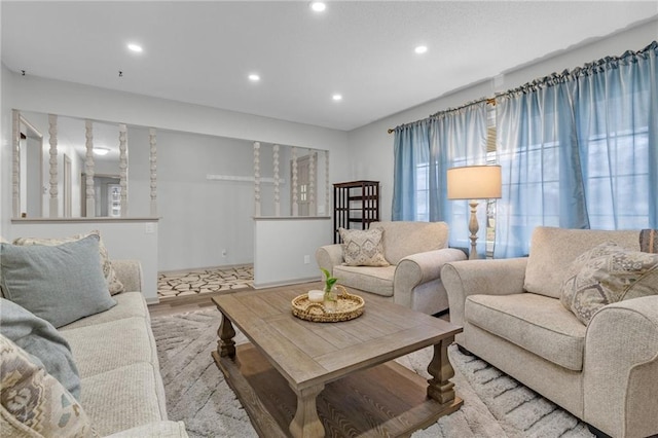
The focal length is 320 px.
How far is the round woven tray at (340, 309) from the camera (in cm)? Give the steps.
Opposite edges: (291, 312), (364, 300)
Physical size ≈ 40.0 cm
Size in the image = √((364 − 291)² + (312 − 300)²) = 74 px
Distance = focal length × physical size ÷ size in the image = 320 × 40.0 ÷ 74 = 173.0 cm
